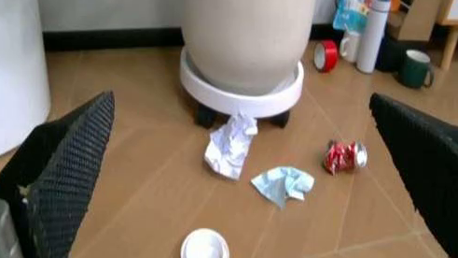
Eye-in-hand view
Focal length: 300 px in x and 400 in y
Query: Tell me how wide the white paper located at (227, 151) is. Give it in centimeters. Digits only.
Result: 10.2
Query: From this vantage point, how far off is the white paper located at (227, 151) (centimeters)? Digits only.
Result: 75.6
